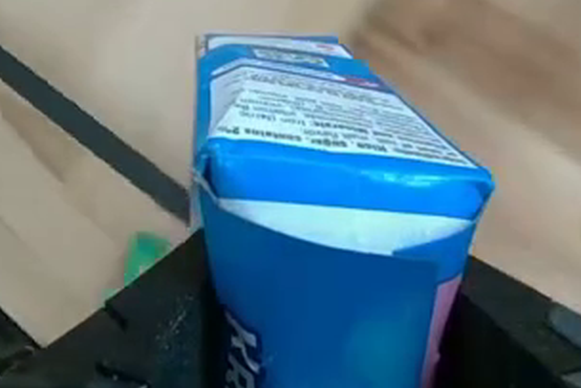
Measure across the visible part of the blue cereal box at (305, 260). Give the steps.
Real size ≈ 3.1 cm
Endpoints: (209, 260), (465, 260)
Size in pixels = 465 - 209 = 256 px
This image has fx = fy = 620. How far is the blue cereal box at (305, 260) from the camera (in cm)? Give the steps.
Depth = focal length * real size / size in pixels = 620 * 3.1 / 256 = 7.5 cm
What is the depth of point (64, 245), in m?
0.446
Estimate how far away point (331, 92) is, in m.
0.103
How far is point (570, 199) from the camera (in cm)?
36.3
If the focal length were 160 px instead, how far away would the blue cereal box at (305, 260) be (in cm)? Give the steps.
Depth = focal length * real size / size in pixels = 160 * 3.1 / 256 = 1.9 cm
